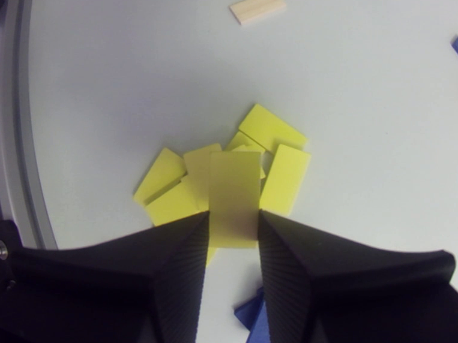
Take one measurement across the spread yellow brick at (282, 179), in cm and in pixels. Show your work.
Real span ≈ 2.2 cm
Opposite edges: (267, 175), (300, 185)
Span in pixels = √((300 − 267)² + (185 − 175)²) = 34 px
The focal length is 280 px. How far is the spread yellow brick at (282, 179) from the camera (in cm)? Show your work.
Depth = focal length × real span / span in pixels = 280 × 2.2 / 34 = 18.1 cm
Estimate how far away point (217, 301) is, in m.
0.164
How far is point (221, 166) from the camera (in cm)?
13.3
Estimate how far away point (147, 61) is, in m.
0.191
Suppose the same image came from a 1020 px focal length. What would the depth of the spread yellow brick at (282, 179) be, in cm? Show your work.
Depth = focal length × real span / span in pixels = 1020 × 2.2 / 34 = 66.0 cm
